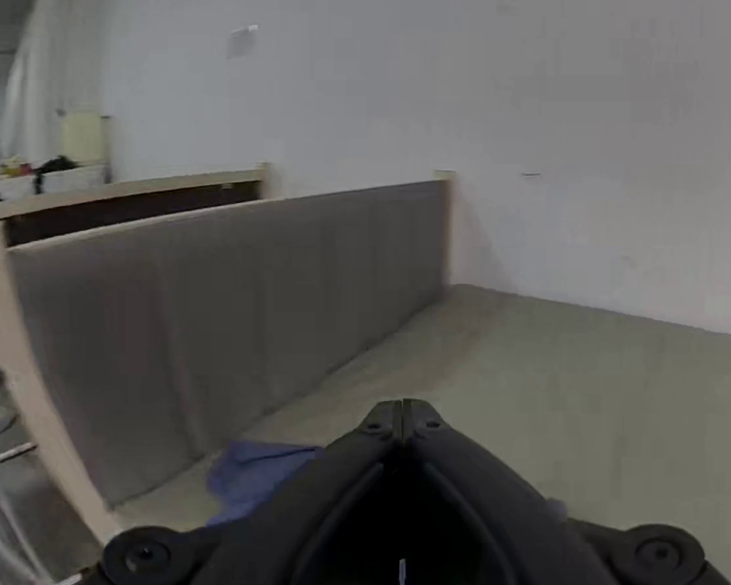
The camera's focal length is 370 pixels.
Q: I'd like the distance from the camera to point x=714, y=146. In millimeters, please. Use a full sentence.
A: The depth at point x=714, y=146 is 676 mm.
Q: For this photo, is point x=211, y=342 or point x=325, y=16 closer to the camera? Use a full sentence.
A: From the camera's viewpoint, the closer of point x=211, y=342 and point x=325, y=16 is point x=211, y=342.
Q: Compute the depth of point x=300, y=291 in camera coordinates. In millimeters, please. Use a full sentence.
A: Looking through the camera, point x=300, y=291 is about 631 mm away.
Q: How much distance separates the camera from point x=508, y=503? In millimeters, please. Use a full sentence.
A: By my estimate, point x=508, y=503 is 64 mm from the camera.
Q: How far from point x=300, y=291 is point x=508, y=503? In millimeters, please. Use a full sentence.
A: The direct distance between point x=508, y=503 and point x=300, y=291 works out to 585 mm.
